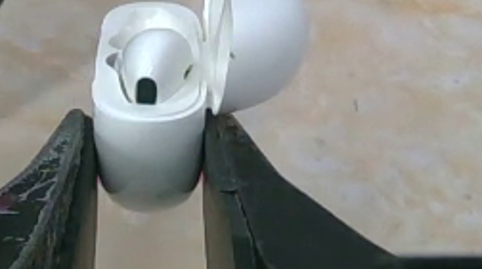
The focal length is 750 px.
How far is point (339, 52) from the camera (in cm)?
39.4
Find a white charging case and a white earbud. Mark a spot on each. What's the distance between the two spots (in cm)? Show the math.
White charging case: pixel (245, 39), depth ~ 12.8 cm
White earbud: pixel (155, 62), depth ~ 13.1 cm
Gap in the image plane ~ 1.6 cm
Depth gap = 13.1 - 12.8 = 0.3 cm
Distance = sqrt(gap in the image plane**2 + depth gap**2) = sqrt(1.6**2 + 0.3**2) = 1.6 cm
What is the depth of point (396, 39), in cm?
40.1
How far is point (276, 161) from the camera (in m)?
0.34
